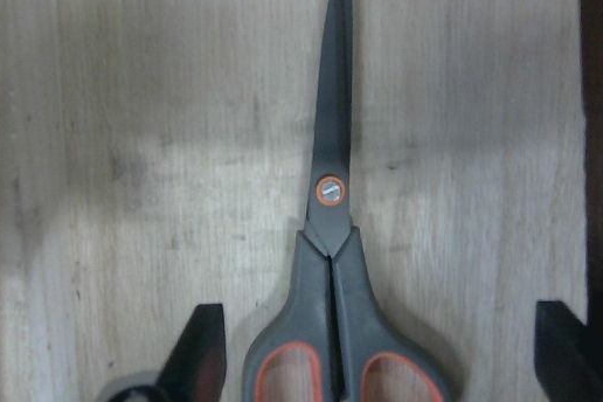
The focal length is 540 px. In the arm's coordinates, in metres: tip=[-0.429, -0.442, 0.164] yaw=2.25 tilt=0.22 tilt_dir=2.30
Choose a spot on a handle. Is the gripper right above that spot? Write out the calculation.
Handle: pixel (369, 340)
Where the gripper would land: (349, 275)
Gap right in the picture ≈ 0.007 m
Gap up in the picture ≈ -0.025 m
Picture right, in the arm's axes = (cos(yaw), sin(yaw)) = (cos(2.25), sin(2.25)) = (-0.628, 0.778)
Picture up, in the arm's axes = (-sin(yaw), cos(yaw)) = (-0.778, -0.628)
Move = gap right · picture right + gap up · picture up = 0.007 · (-0.628, 0.778) + (-0.025) · (-0.778, -0.628) = (0.015, 0.021) m
Target = tip + move = (-0.429, -0.442) + (0.015, 0.021) = (-0.414, -0.421) m
Distance to move = √(0.015² + 0.021²) = 0.026 m
Lined up (within 0.02 m)? 0.026 ≥ 0.02, so no
